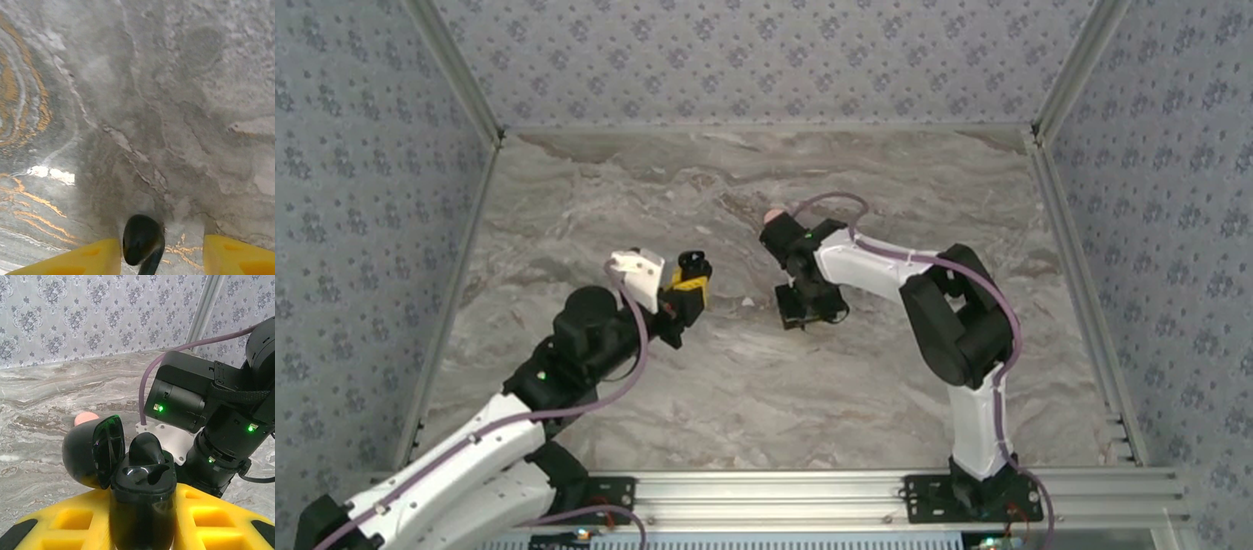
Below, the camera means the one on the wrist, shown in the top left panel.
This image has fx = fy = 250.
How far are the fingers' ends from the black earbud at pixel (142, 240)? 0.6 in.
